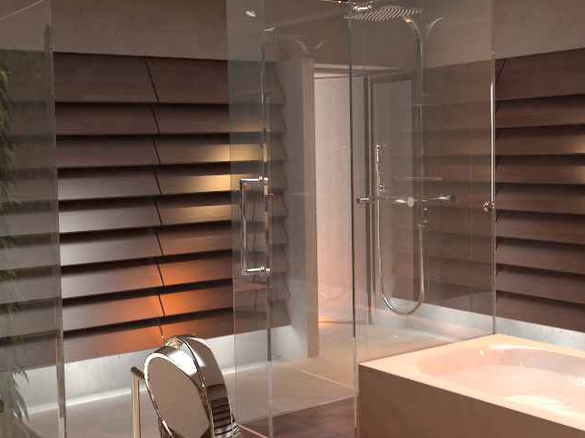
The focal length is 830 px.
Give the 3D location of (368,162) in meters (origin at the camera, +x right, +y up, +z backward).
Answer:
(0.31, 0.24, -3.50)

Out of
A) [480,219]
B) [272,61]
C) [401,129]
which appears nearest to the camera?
[401,129]

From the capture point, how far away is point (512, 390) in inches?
134

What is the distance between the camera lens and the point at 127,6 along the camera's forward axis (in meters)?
4.92

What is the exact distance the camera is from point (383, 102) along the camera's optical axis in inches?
139

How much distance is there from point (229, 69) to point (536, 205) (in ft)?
8.51

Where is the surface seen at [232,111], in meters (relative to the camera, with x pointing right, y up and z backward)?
(-0.29, 0.52, -4.01)

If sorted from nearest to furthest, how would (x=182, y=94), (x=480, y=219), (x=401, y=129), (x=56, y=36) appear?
(x=401, y=129) < (x=480, y=219) < (x=56, y=36) < (x=182, y=94)

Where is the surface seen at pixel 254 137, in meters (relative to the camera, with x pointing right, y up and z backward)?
(-0.16, 0.34, -3.48)

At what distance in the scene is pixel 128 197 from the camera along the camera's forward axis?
4.92 metres

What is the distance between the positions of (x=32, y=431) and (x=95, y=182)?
2852 millimetres

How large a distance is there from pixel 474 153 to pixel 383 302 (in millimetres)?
860

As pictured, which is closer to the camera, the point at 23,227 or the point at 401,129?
the point at 23,227

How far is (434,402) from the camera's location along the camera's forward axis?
3193 mm

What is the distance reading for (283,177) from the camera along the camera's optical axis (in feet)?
14.3

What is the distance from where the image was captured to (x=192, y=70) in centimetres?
527

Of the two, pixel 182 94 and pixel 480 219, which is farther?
pixel 182 94

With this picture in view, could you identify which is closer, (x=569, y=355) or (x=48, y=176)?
(x=48, y=176)

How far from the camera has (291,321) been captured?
175 inches

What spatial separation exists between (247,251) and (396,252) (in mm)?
659

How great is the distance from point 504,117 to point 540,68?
0.40m

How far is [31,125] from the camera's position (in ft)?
6.79

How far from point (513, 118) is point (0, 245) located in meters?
4.41
